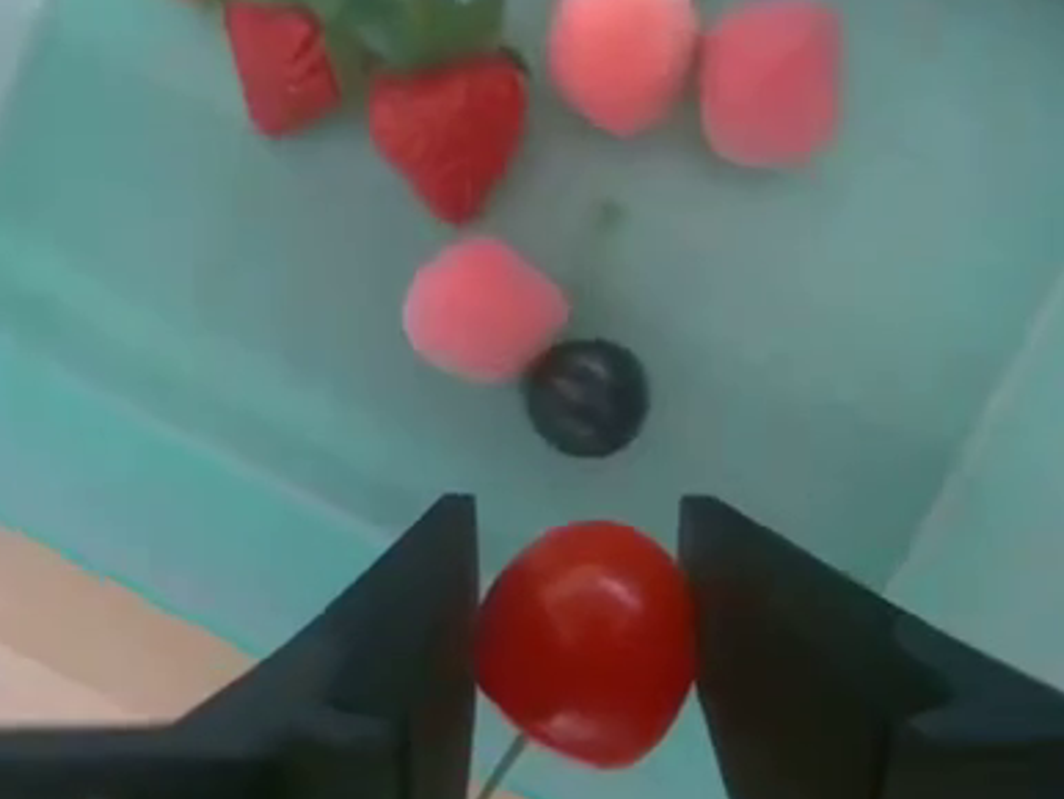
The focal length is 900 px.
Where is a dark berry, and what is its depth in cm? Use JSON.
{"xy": [585, 398], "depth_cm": 18.5}
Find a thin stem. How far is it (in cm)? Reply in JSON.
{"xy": [497, 778], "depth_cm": 21.1}
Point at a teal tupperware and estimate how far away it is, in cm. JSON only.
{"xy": [944, 354], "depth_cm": 19.4}
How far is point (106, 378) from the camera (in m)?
0.22
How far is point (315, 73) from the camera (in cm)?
18.6
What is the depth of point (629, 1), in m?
0.17
